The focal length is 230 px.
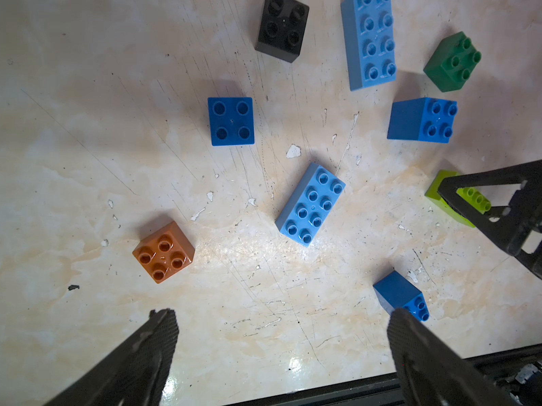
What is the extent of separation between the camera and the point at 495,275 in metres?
0.297

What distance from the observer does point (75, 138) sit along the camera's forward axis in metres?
0.163

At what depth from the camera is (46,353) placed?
20.0 centimetres

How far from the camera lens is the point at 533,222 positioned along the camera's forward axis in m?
0.146

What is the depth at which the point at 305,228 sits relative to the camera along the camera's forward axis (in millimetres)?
197

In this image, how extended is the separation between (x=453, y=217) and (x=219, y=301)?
0.879 ft

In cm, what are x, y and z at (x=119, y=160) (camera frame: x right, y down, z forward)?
(-11.3, -3.0, 17.2)

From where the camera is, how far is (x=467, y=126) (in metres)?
0.228

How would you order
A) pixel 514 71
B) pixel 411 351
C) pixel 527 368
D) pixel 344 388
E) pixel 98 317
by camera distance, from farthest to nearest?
pixel 527 368
pixel 344 388
pixel 514 71
pixel 98 317
pixel 411 351

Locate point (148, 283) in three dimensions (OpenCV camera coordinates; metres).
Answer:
(-0.105, 0.064, 0.202)

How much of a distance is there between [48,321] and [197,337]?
0.387ft

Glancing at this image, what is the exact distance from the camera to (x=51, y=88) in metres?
0.153

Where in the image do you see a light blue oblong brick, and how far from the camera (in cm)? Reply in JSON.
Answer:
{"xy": [311, 204], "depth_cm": 19.3}

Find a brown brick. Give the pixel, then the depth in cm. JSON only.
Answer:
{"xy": [163, 251], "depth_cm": 17.4}

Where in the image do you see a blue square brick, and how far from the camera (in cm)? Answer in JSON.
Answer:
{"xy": [230, 121], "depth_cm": 16.2}

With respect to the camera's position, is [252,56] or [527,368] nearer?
[252,56]

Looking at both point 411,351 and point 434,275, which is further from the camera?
point 434,275

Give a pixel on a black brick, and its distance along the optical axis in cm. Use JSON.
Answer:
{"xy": [283, 30], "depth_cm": 15.4}

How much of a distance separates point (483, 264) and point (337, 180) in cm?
25.5

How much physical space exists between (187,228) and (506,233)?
242 millimetres

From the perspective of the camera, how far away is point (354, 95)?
195mm
